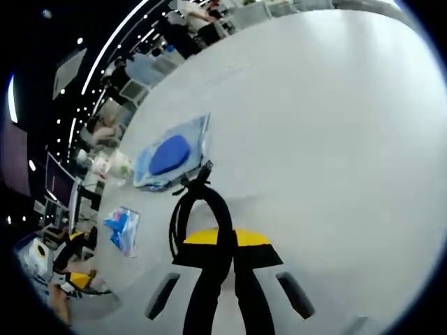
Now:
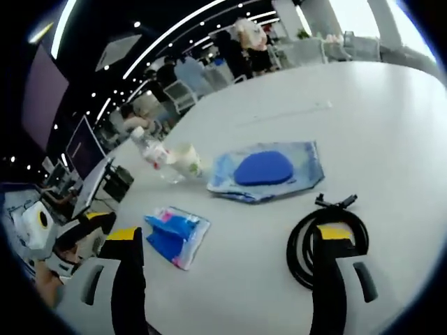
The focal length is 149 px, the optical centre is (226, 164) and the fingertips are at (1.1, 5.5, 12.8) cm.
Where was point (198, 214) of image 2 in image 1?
[133, 209]
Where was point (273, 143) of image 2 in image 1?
[180, 125]
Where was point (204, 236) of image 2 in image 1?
[137, 227]
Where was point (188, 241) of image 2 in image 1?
[123, 234]
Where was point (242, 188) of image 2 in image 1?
[154, 178]
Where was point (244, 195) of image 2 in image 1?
[154, 184]
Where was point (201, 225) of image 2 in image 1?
[131, 218]
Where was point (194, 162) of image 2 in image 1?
[122, 165]
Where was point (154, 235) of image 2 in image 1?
[114, 235]
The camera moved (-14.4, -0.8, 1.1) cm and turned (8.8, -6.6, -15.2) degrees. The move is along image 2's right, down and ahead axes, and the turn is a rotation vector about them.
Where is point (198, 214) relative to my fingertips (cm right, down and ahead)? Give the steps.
In image 1: (133, 209)
Lens distortion: too large to triangulate
Estimated depth ≈ 27.2 cm
Right of the camera ≈ -5.5 cm
Down from the camera ≈ 9.6 cm
From the fingertips = (right, down, depth) - fingertips = (-5.5, 9.6, 27.2) - (1.1, 5.5, 12.8) = (-6.6, 4.1, 14.4) cm
Would the fingertips close on that exact spot? no
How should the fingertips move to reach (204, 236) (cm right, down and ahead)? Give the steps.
In image 1: (137, 227)
Lens distortion: too large to triangulate
Estimated depth ≈ 23.0 cm
Right of the camera ≈ -3.6 cm
Down from the camera ≈ 12.3 cm
From the fingertips = (right, down, depth) - fingertips = (-3.6, 12.3, 23.0) - (1.1, 5.5, 12.8) = (-4.7, 6.8, 10.2) cm
Would the fingertips close on that exact spot? no
